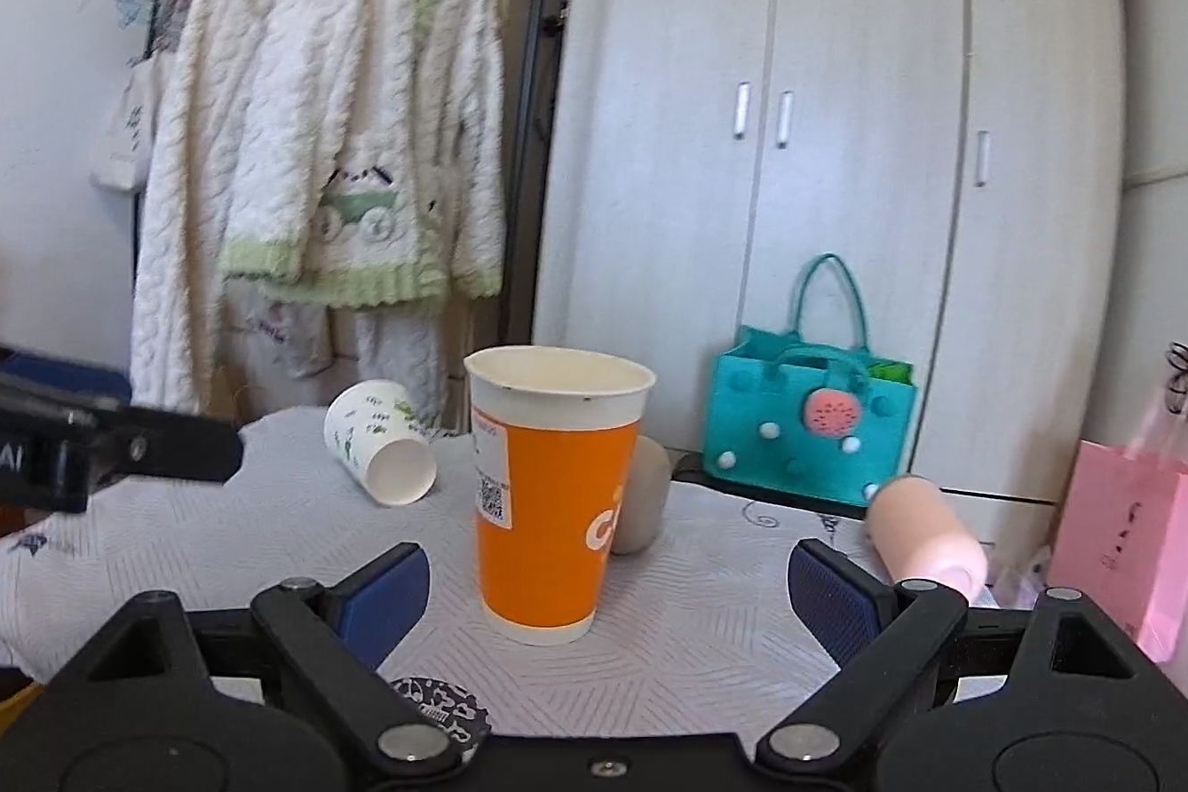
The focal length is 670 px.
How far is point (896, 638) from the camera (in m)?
0.077
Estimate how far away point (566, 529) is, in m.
0.299
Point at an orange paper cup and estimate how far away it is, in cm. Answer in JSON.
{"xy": [551, 414], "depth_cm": 27.7}
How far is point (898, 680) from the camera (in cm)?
6.6
